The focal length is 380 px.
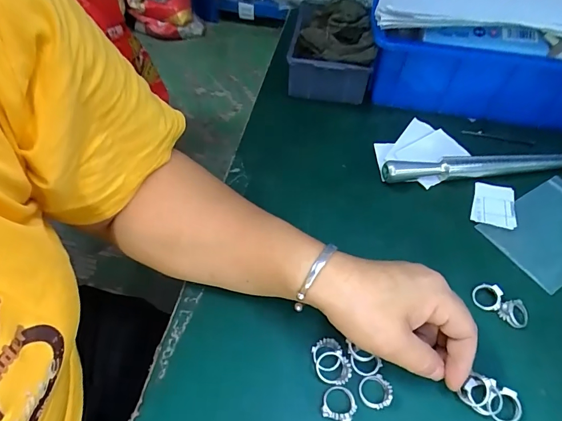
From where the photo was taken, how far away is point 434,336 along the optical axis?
0.277m

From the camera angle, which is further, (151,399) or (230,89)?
(230,89)

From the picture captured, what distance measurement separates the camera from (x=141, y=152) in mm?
265

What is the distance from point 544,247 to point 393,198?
0.135 m

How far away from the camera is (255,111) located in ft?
1.322

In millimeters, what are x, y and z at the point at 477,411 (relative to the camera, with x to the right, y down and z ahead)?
(130, 133, 253)

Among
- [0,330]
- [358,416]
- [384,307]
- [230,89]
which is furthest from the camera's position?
[230,89]

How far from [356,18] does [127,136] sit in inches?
12.40

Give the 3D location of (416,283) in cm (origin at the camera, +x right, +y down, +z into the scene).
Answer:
(8.6, 4.6, 24.2)

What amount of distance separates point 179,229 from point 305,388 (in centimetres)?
14.4

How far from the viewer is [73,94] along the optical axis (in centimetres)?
19.8

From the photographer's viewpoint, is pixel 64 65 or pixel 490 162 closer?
pixel 64 65

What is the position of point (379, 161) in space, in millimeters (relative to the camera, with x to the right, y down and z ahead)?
(99, -49, 387)

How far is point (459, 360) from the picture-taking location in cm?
25.1

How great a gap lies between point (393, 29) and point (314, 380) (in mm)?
343

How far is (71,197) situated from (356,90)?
0.326 metres

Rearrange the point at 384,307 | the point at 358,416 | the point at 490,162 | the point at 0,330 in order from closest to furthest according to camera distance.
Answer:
the point at 0,330 < the point at 384,307 < the point at 358,416 < the point at 490,162

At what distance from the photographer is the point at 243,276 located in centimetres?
28.1

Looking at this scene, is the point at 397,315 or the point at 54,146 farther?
the point at 397,315

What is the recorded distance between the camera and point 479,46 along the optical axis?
37.7 cm

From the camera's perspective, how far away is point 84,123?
8.36 inches

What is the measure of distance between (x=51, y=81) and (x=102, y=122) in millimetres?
39

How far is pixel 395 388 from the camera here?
268mm
